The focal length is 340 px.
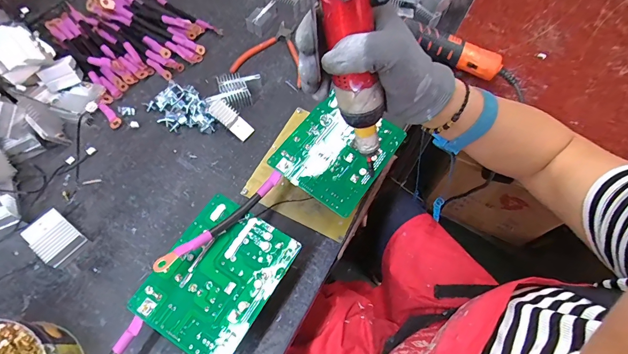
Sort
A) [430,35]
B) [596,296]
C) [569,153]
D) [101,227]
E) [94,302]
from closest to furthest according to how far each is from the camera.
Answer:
[596,296]
[569,153]
[94,302]
[101,227]
[430,35]

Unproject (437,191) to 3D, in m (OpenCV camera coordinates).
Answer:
(0.409, 0.050, 1.108)

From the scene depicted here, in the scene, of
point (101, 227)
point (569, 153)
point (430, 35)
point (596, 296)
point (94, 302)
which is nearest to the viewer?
point (596, 296)

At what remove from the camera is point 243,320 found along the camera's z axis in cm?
34.9

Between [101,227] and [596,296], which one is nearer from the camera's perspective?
[596,296]

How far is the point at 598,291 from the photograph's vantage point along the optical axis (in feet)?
0.839

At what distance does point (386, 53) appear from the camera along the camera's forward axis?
0.769ft

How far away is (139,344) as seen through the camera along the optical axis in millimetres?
398

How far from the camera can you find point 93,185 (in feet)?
1.605

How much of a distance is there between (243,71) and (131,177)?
251mm

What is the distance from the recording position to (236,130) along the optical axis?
0.520 meters

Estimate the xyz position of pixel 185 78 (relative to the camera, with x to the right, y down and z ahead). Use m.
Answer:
(-0.219, -0.167, 0.585)

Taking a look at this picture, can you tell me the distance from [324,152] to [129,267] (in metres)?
0.290

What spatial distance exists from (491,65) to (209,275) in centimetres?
53.9

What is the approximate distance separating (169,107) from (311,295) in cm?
36.4

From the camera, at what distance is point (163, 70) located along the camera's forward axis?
0.578 meters

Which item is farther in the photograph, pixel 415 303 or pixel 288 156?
pixel 415 303

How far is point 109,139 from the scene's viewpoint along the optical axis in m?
0.522

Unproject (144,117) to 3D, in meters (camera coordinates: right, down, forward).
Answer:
(-0.266, -0.094, 0.540)

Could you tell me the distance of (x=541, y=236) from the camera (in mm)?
1018

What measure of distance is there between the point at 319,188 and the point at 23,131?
16.75 inches

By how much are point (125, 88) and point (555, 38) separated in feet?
2.658

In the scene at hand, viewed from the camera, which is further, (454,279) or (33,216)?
(454,279)
